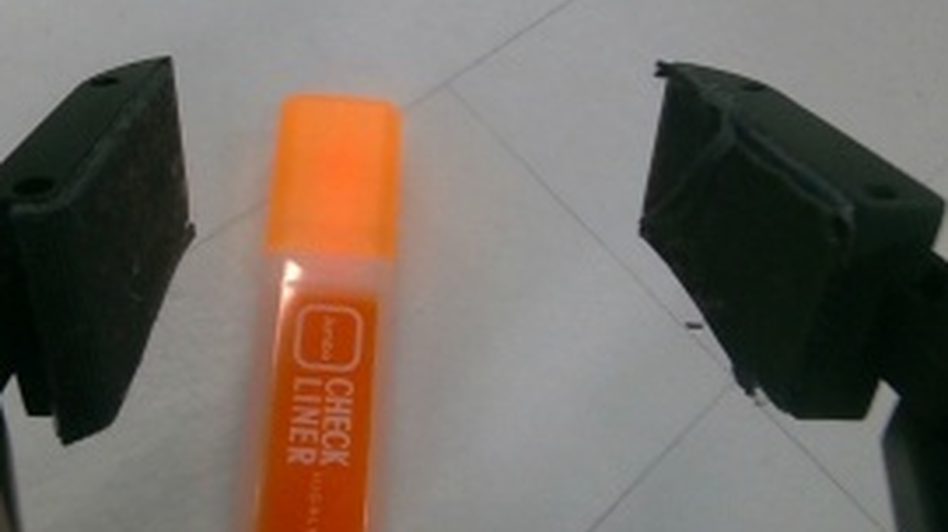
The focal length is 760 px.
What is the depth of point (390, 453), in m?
0.146
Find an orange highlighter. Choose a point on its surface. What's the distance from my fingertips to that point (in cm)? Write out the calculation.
Where the fingertips would meet: at (401, 152), depth ≈ 10.8 cm
Orange highlighter: at (334, 194), depth ≈ 15.0 cm
Forward = object depth − fingertip depth = 15.0 − 10.8 = 4.2 cm
Right of the fingertips ≈ -1.1 cm
Down from the fingertips ≈ 0.6 cm
Distance = √(forward² + right² + down²) = √(4.2² + (-1.1)² + 0.6²) = 4.4 cm
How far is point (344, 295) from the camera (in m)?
0.141
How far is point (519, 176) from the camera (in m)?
0.176
